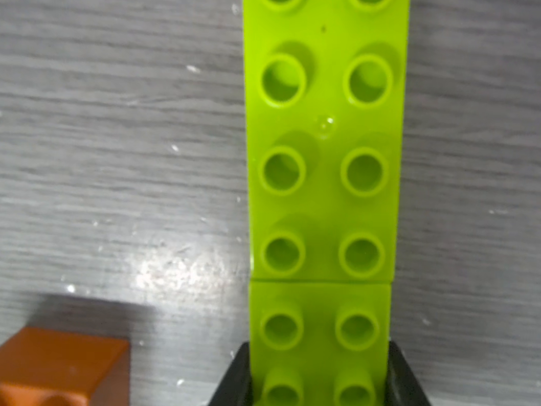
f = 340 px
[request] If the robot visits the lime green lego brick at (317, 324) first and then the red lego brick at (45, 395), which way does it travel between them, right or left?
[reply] left
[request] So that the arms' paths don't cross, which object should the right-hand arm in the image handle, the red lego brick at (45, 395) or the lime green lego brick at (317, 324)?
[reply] the lime green lego brick
